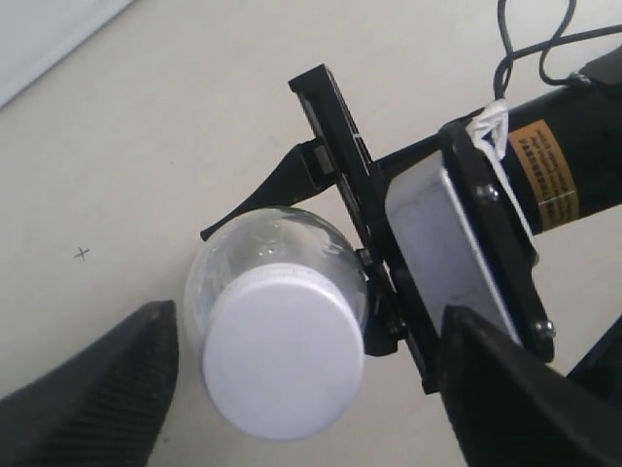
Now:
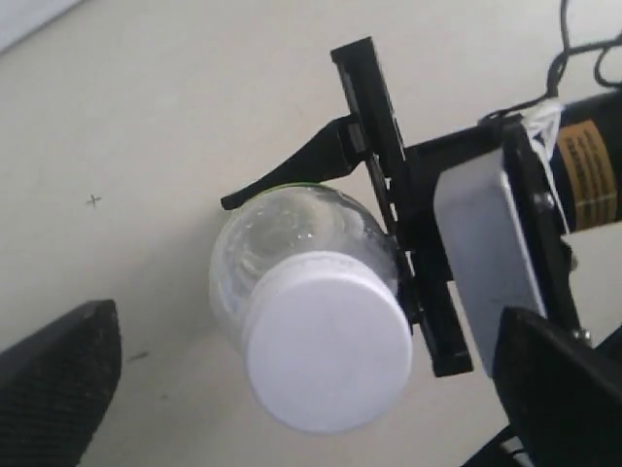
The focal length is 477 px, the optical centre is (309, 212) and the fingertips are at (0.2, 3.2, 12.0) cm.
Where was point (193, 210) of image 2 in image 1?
[177, 250]
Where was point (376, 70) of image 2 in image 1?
[333, 94]
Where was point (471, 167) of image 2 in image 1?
[416, 169]
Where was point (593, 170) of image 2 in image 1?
[550, 168]
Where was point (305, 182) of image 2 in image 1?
[275, 205]
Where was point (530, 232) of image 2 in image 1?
[477, 225]
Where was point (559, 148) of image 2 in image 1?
[513, 149]
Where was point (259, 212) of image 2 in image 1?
[224, 235]
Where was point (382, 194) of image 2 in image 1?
[356, 214]
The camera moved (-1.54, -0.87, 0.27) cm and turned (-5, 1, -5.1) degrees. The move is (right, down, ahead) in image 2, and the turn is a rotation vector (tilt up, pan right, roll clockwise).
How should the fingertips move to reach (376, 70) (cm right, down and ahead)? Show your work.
Match in image 1: (333, 94)
Lens distortion: small
Without the rotation = (333, 94) rotated by (5, -1, 5.1) degrees = (338, 51)
Shift in x = 338 - 376 = -38 px
Pixels from centre = 338 - 309 = 29 px
Depth = (focal length · move right - pixels from centre · move ahead) / shift = (477 · (-1.54) - 29 · 0.27) / (-38) = (-734.58 - 7.83) / (-38) = -742.41 / (-38) = 19.5 cm
Right of the camera = (x - centre x) · depth / focal length = (376 - 309) · 19.5 / 477 = 2.7 cm
Down from the camera = (y - centre y) · depth / focal length = (70 - 212) · 19.5 / 477 = -5.8 cm
Offset = (right, down, depth) - fingertips = (2.7, -5.8, 19.5) - (0.2, 3.2, 12.0) = (2.5, -9.0, 7.5) cm
Is that point where the fingertips would close? no
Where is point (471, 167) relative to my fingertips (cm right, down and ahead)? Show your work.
Match in image 1: (416, 169)
Lens distortion: small
Without the rotation = (416, 169) rotated by (5, -1, 5.1) degrees = (414, 136)
Shift in x = 414 - 471 = -57 px
Pixels from centre = 414 - 309 = 105 px
Depth = (focal length · move right - pixels from centre · move ahead) / shift = (477 · (-1.54) - 105 · 0.27) / (-57) = (-734.58 - 28.35) / (-57) = -762.93 / (-57) = 13.4 cm
Right of the camera = (x - centre x) · depth / focal length = (471 - 309) · 13.4 / 477 = 4.6 cm
Down from the camera = (y - centre y) · depth / focal length = (167 - 212) · 13.4 / 477 = -1.3 cm
Offset = (right, down, depth) - fingertips = (4.6, -1.3, 13.4) - (0.2, 3.2, 12.0) = (4.4, -4.5, 1.4) cm
Is that point where the fingertips would close? no
